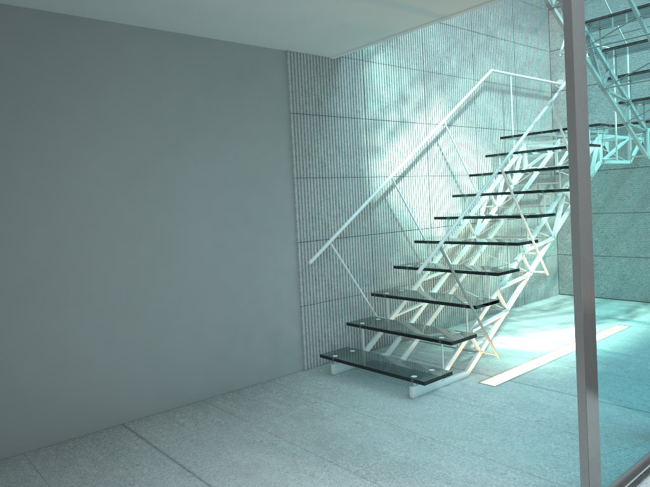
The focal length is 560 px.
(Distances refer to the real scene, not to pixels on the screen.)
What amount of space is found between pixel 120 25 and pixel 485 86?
316 cm

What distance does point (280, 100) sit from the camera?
3.45 metres

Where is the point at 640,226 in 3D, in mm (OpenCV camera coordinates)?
(1159, 8, 2069)

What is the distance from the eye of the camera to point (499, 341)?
399 cm

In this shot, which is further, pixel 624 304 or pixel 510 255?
pixel 510 255

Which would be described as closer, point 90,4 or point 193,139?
point 90,4

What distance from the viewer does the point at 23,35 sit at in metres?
2.53

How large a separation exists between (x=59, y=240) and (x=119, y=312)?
0.46 m

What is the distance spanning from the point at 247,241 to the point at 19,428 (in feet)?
4.75

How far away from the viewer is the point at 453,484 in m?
2.05

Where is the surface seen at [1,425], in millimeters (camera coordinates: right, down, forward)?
(-1418, 886, 2467)

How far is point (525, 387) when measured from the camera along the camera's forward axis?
9.93 ft

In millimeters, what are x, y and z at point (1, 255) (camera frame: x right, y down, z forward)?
(-1421, 140, 2471)

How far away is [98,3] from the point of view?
254 cm

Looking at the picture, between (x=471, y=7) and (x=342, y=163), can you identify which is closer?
(x=471, y=7)

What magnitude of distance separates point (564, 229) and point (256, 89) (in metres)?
3.67

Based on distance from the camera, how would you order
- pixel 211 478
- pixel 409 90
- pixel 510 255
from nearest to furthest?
pixel 211 478 → pixel 409 90 → pixel 510 255

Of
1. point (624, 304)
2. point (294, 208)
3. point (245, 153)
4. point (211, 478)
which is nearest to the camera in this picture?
point (624, 304)

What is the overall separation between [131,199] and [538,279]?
402 cm

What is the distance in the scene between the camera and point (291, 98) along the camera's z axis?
3492 mm

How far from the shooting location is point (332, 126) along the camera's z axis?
3.71 meters

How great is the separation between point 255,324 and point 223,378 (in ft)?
1.17

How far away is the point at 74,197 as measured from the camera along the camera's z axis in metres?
2.67
